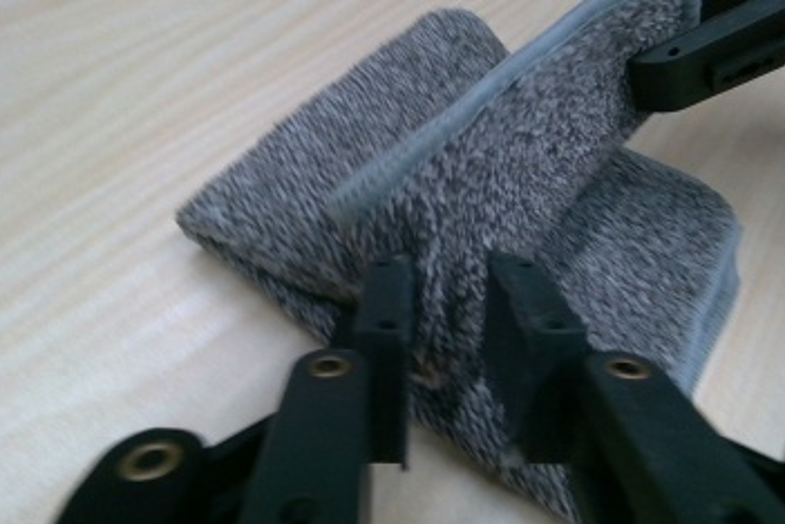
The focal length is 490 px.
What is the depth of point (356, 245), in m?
0.122
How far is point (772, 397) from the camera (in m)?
0.152
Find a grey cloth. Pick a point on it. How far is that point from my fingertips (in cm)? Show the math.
Where the fingertips would meet: pixel (448, 301), depth ≈ 11.4 cm
Grey cloth: pixel (450, 160), depth ≈ 12.0 cm
Ahead = object depth − fingertip depth = 12.0 − 11.4 = 0.6 cm
Right of the fingertips ≈ 0.1 cm
Down from the fingertips ≈ -3.4 cm
Straight-line distance = √(ahead² + right² + down²) = √(0.6² + 0.1² + (-3.4)²) = 3.5 cm
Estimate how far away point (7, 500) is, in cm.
10.8
